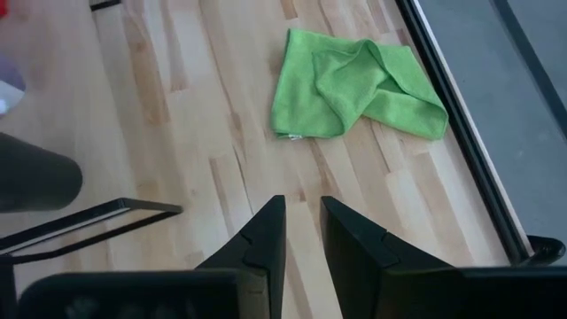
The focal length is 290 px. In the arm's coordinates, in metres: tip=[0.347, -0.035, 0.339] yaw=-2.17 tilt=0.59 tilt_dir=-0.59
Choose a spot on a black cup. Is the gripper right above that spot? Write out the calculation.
Black cup: at (40, 174)
Spot straight below the gripper: (291, 221)
Offset right in the image ≈ -0.224 m
Offset up in the image ≈ 0.037 m
Image right, in the arm's axes = (cos(yaw), sin(yaw)) = (cos(-2.17), sin(-2.17)) = (-0.564, -0.826)
Image up, in the arm's axes = (-sin(yaw), cos(yaw)) = (0.826, -0.564)
Move = offset right × image right + offset up × image up = -0.224 × (-0.564, -0.826) + 0.037 × (0.826, -0.564) = (0.157, 0.164) m
Goal = tip + move = (0.347, -0.035) + (0.157, 0.164) = (0.504, 0.129) m
Length of the move = √(0.157² + 0.164²) = 0.227 m
Lined up (within 0.02 m)? 0.227 ≥ 0.02, so no
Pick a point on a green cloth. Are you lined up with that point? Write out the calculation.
Green cloth: at (349, 79)
Spot straight below the gripper: (291, 221)
Offset right in the image ≈ 0.097 m
Offset up in the image ≈ 0.230 m
Image right, in the arm's axes = (cos(yaw), sin(yaw)) = (cos(-2.17), sin(-2.17)) = (-0.564, -0.826)
Image up, in the arm's axes = (-sin(yaw), cos(yaw)) = (0.826, -0.564)
Move = offset right × image right + offset up × image up = 0.097 × (-0.564, -0.826) + 0.230 × (0.826, -0.564) = (0.135, -0.210) m
Goal = tip + move = (0.347, -0.035) + (0.135, -0.210) = (0.482, -0.245) m
Length of the move = √(0.135² + (-0.210)²) = 0.250 m
Lined up (within 0.02 m)? 0.250 ≥ 0.02, so no
